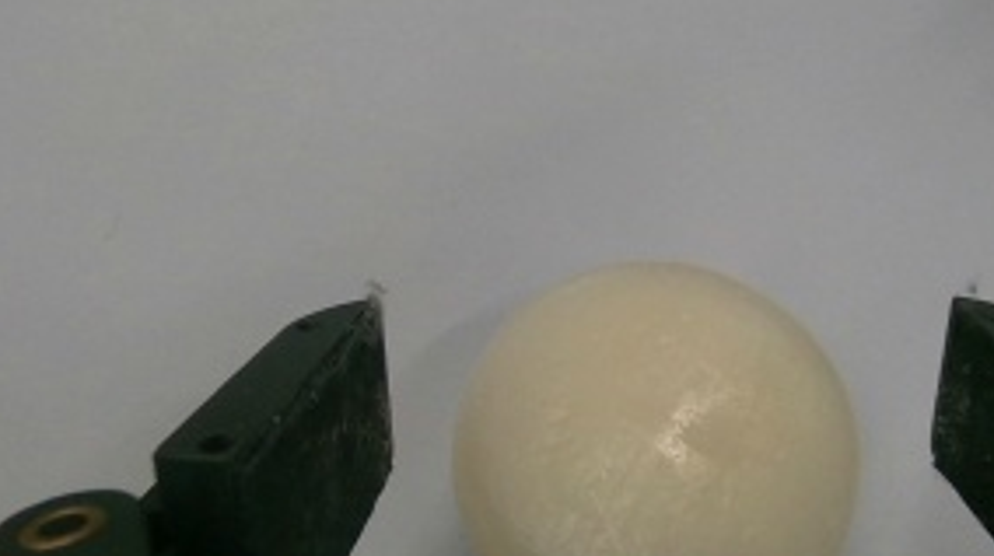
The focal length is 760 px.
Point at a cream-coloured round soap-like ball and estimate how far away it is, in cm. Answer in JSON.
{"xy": [659, 431], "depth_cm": 11.6}
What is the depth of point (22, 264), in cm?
17.3
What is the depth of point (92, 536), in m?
0.062
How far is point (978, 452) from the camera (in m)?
0.089
